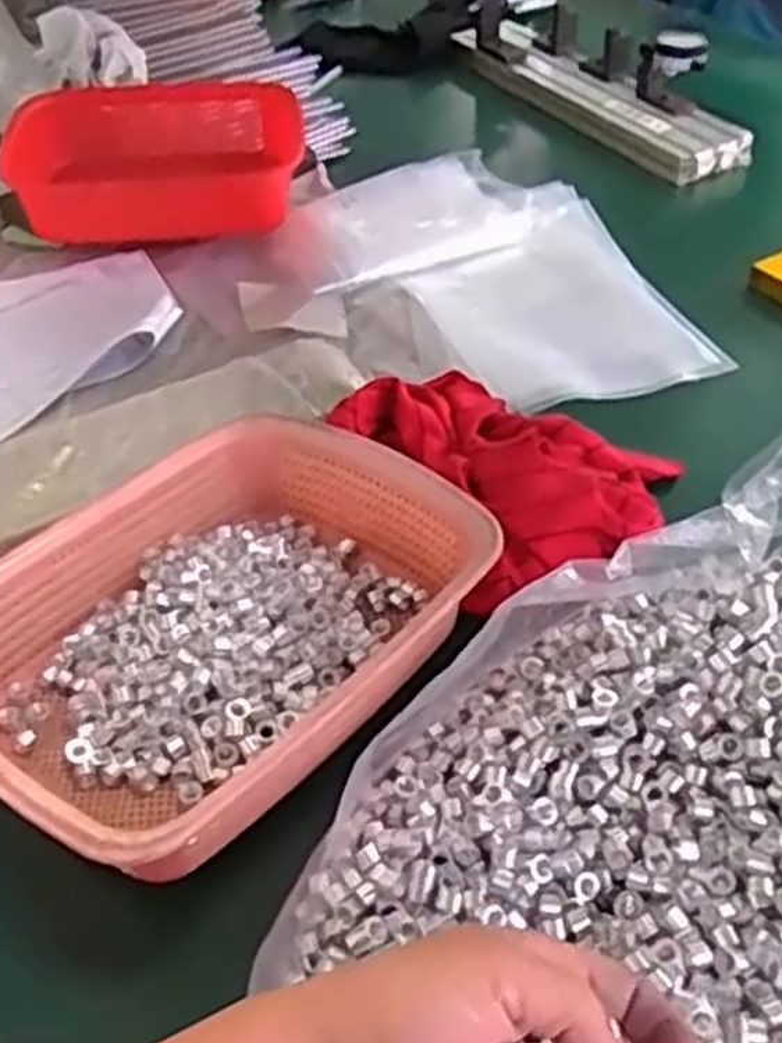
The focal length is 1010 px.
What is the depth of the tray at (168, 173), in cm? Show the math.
Opposite edges: (0, 173), (305, 153)
Real span ≈ 32.4 cm
Span in pixels = √((305 − 0)² + (173 − 153)²) = 306 px
Depth = focal length × real span / span in pixels = 1010 × 32.4 / 306 = 106.9 cm
